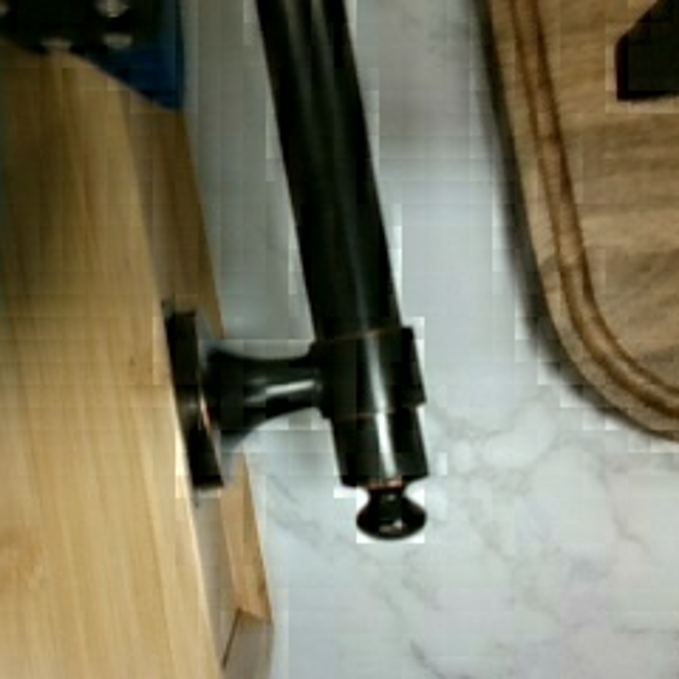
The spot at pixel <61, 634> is 13cm above the countertop.
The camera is 30cm above the countertop.
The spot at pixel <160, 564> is 13cm above the countertop.
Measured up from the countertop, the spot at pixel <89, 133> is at 13cm.
